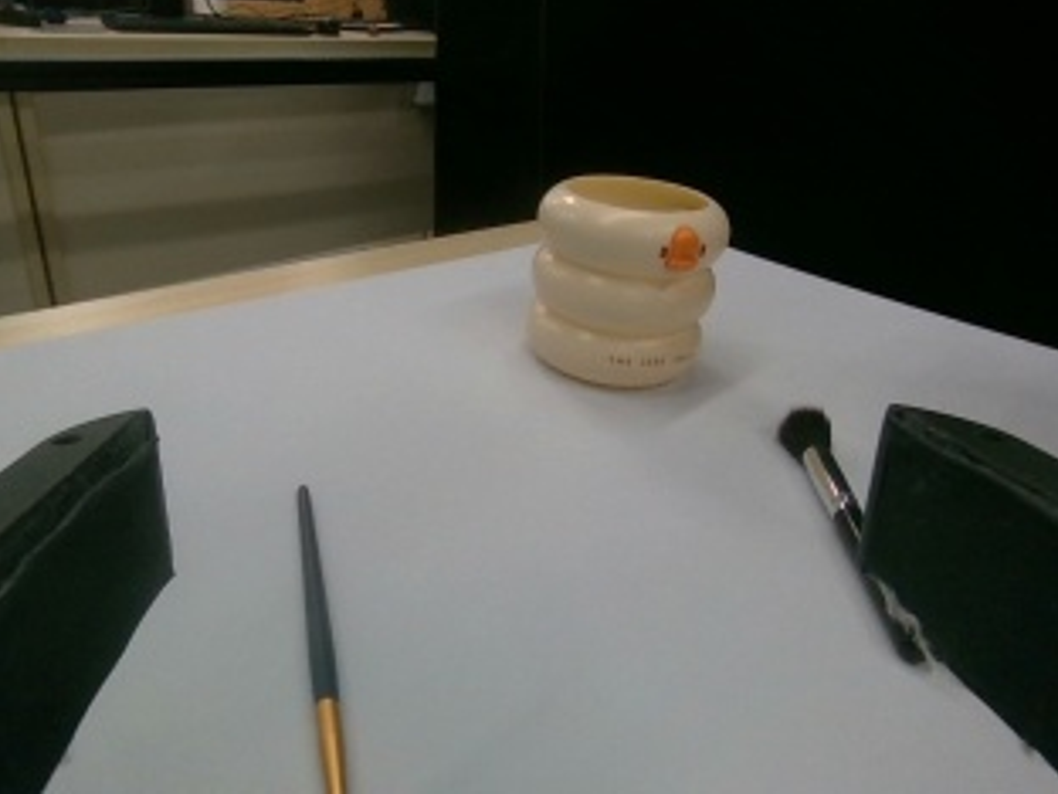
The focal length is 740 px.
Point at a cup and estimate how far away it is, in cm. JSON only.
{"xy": [632, 279], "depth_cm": 37.6}
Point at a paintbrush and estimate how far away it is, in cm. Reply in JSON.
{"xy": [317, 632], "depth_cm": 23.6}
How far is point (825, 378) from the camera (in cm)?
43.5
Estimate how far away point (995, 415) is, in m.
0.41
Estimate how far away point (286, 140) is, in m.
1.64
